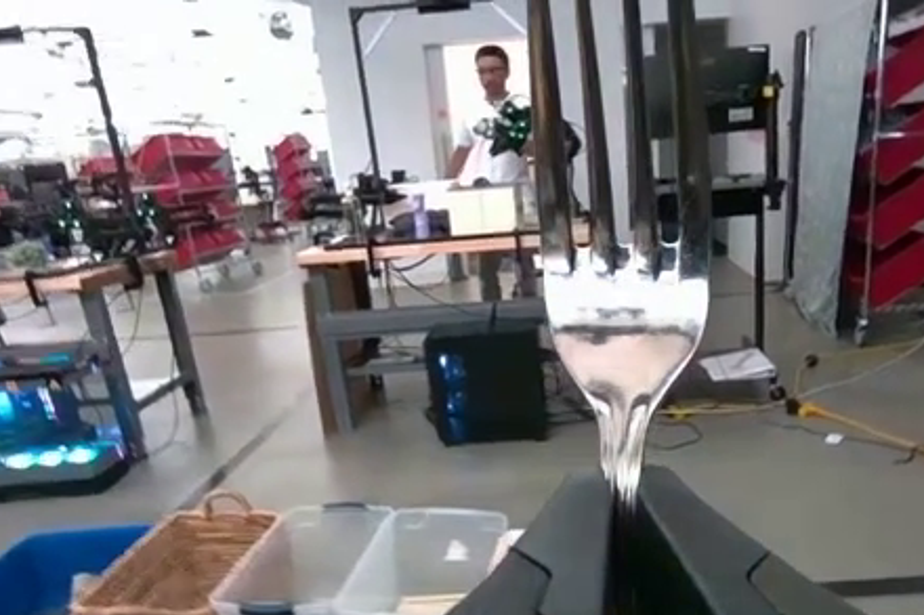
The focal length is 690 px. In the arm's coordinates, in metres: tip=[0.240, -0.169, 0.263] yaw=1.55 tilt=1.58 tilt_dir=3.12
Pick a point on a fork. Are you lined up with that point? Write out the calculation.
Fork: at (620, 315)
Going straight down, the gripper lands at: (624, 488)
Gap right in the picture ≈ 0.002 m
Gap up in the picture ≈ 0.007 m
Picture right, in the arm's axes = (cos(yaw), sin(yaw)) = (cos(1.55), sin(1.55)) = (0.021, 1.000)
Picture up, in the arm's axes = (-sin(yaw), cos(yaw)) = (-1.000, 0.021)
Move = gap right * picture right + gap up * picture up = 0.002 * (0.021, 1.000) + 0.007 * (-1.000, 0.021) = (-0.007, 0.002) m
Target = tip + move = (0.240, -0.169) + (-0.007, 0.002) = (0.233, -0.167) m
Length of the move = sqrt((-0.007)^2 + 0.002^2) = 0.007 m
Lined up (within 0.02 m)? 0.007 < 0.02, so yes
